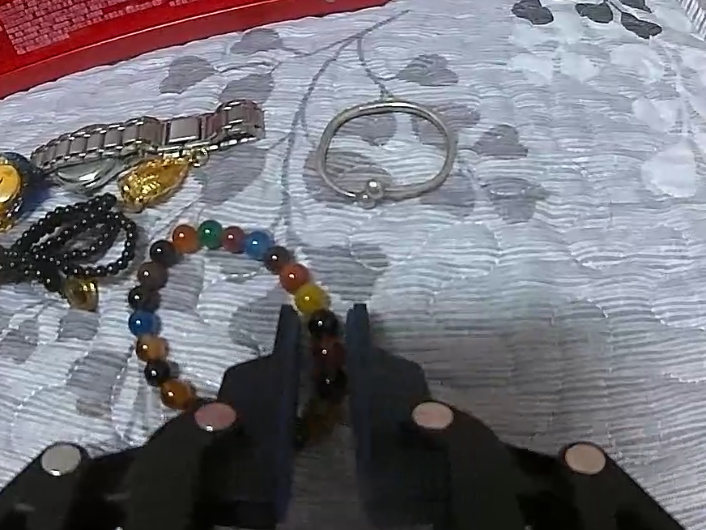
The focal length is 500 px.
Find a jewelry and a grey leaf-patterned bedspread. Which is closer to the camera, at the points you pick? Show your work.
Jewelry: at (376, 192), depth ≈ 15.2 cm
Grey leaf-patterned bedspread: at (646, 265), depth ≈ 12.4 cm
Compare the depths: 12.4 < 15.2
Closer: grey leaf-patterned bedspread
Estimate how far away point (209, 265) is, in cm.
14.3
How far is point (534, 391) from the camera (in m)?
0.108
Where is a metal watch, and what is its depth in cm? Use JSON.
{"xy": [84, 159], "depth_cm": 16.7}
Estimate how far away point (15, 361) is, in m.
0.126
